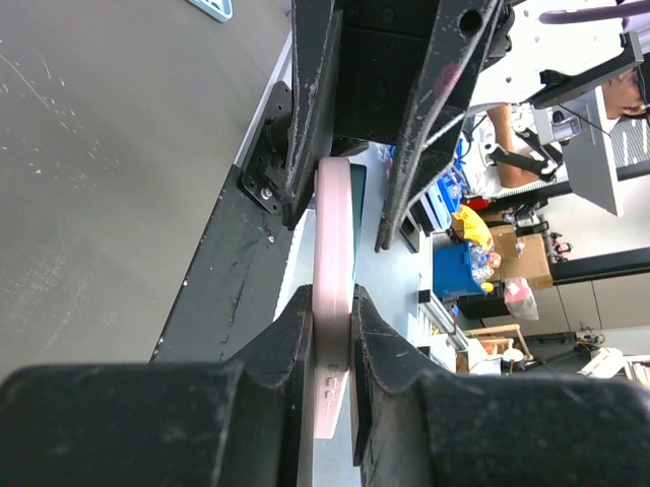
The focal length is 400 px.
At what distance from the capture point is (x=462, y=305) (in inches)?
161.96

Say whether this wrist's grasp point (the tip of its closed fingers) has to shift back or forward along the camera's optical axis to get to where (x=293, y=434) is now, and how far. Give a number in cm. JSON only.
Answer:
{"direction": "back", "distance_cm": 8.4}

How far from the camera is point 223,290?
379mm

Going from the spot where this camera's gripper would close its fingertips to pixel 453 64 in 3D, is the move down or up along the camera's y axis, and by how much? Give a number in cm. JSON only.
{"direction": "up", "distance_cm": 8.0}

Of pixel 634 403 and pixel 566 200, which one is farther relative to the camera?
pixel 566 200

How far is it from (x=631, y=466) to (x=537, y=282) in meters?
4.449

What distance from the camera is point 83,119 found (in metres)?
0.298

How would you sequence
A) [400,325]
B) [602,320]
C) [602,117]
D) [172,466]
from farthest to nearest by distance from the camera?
[602,320] > [602,117] > [400,325] > [172,466]

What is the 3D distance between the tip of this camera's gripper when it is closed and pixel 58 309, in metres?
0.211

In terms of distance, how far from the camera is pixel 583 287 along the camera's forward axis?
4018mm

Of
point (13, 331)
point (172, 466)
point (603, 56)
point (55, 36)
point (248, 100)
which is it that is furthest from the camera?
point (248, 100)

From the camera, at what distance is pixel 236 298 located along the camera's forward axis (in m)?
0.390

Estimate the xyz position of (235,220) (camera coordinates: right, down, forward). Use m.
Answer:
(-0.099, -0.025, 0.415)

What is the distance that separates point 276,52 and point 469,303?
12.925 feet

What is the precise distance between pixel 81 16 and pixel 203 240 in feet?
0.673

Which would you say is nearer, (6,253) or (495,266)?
(6,253)

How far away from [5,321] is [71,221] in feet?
0.249

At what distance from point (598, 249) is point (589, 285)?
467 mm

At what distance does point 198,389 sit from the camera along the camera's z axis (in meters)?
0.033

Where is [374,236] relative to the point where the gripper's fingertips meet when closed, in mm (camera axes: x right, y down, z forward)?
(76, -32, 547)

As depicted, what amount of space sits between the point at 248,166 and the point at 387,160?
1.472ft

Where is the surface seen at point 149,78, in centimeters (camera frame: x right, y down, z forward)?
(-16.5, -15.2, 36.0)

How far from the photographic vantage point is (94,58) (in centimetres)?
31.7

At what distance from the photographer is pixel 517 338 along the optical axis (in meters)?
3.507

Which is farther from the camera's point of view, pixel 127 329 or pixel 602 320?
pixel 602 320

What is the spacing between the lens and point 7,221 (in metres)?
0.244

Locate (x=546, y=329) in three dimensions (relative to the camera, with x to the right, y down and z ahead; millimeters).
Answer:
(2374, 932, 4313)
